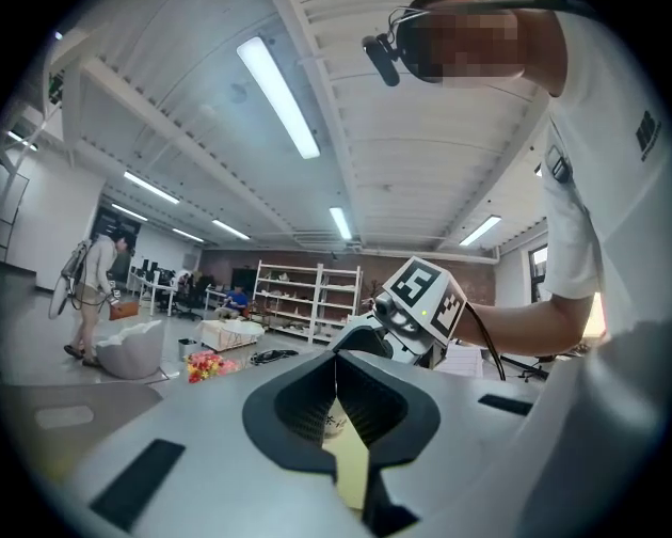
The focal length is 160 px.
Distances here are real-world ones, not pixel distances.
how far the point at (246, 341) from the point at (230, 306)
~1.09 m
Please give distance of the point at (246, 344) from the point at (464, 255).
~5.79 m
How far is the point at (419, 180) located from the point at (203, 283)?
~5.71 m
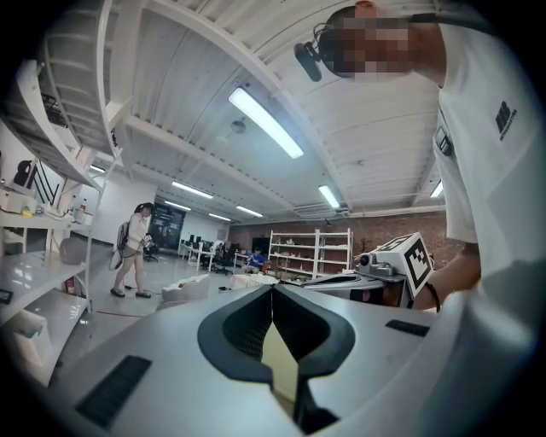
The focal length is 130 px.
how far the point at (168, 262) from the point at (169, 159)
~4.02 m
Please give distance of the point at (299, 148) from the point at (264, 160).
~1.17 m
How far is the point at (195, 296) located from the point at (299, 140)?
~3.13 m
